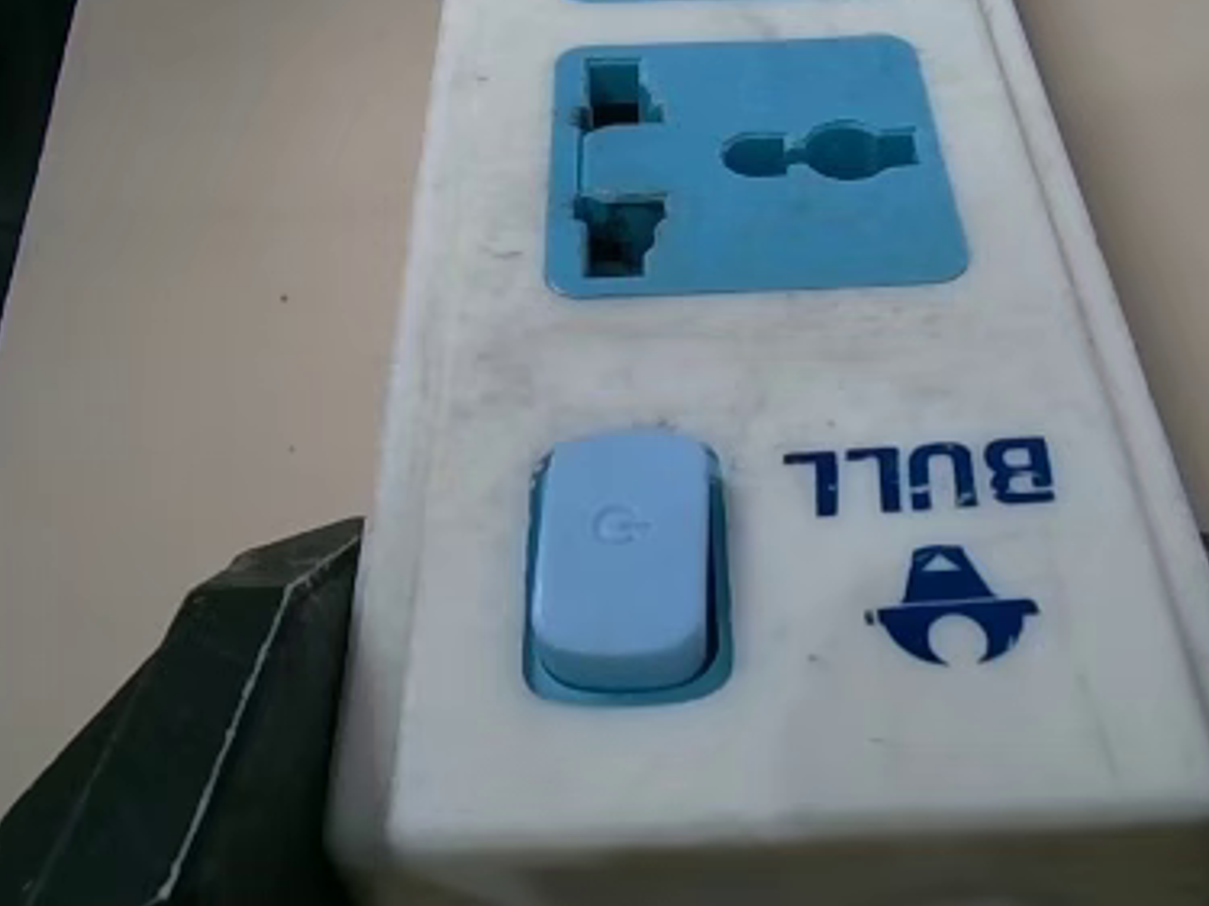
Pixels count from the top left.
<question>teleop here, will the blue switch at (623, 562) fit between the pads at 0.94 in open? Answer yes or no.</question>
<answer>Yes.</answer>
